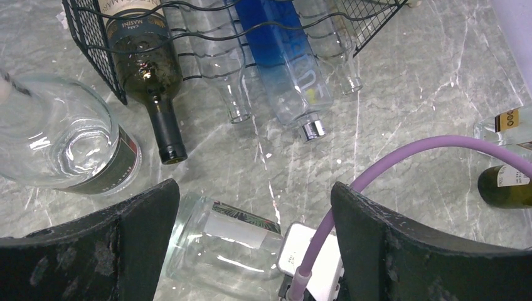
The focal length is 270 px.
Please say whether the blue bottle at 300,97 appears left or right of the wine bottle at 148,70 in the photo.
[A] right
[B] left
[A]
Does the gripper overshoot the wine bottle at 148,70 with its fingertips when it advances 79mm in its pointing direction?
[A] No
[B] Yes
[A]
